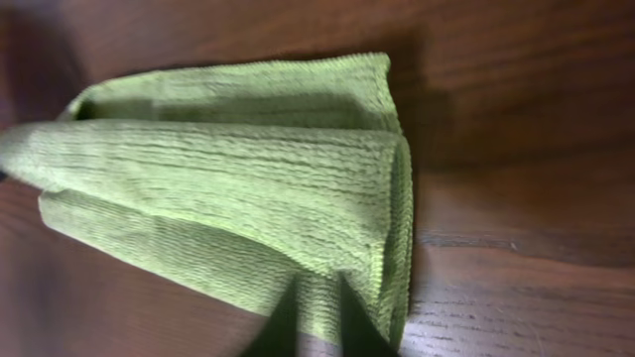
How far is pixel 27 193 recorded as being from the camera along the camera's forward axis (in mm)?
324

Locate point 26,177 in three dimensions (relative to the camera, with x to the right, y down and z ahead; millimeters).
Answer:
(-229, 0, 253)

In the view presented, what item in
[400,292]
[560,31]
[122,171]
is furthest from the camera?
[122,171]

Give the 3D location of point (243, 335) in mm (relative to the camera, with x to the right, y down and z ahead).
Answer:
(-42, 93, 188)

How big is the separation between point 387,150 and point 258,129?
0.06 metres

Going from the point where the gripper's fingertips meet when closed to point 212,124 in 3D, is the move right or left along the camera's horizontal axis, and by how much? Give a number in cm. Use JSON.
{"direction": "left", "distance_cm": 4.7}

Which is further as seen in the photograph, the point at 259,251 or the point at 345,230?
the point at 259,251

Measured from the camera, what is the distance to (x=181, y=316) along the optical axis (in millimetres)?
217

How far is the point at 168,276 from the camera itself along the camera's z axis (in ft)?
0.62

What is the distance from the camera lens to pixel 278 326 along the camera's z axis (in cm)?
6.2

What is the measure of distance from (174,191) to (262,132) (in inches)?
2.72

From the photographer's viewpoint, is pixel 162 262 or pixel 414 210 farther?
pixel 162 262

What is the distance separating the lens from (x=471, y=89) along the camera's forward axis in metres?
0.12

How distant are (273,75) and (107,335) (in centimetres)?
26.8

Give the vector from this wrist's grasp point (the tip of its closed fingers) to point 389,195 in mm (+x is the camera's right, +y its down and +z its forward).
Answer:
(27, -28, 21)

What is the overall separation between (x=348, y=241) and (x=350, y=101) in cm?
5.8

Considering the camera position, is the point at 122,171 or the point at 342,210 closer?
the point at 342,210

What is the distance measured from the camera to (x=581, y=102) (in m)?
0.10

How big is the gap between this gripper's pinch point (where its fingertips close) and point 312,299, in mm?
56

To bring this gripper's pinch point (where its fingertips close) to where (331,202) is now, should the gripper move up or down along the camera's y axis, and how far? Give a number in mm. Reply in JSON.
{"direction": "up", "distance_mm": 25}

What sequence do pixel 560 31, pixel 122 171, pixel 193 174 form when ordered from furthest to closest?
pixel 122 171, pixel 193 174, pixel 560 31

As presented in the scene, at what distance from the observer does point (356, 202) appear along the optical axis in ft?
0.39

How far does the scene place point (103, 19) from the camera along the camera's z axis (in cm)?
22.6

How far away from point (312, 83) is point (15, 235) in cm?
40.6

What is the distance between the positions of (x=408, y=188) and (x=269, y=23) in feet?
0.34

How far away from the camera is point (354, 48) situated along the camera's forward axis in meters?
0.14

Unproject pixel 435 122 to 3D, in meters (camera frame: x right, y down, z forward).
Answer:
(0.046, -0.021, 0.124)
